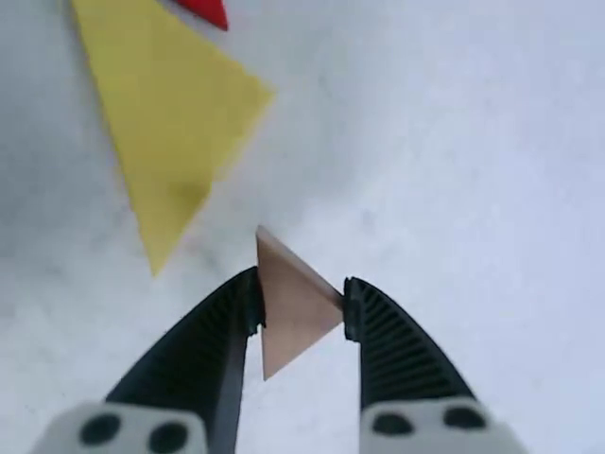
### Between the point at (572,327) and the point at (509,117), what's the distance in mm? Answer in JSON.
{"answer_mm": 104}

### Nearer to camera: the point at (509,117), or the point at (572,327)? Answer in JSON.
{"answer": "point at (509,117)"}

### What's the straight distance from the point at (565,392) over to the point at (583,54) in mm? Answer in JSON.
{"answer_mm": 152}

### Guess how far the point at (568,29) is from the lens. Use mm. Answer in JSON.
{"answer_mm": 147}

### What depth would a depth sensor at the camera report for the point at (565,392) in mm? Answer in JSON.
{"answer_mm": 205}

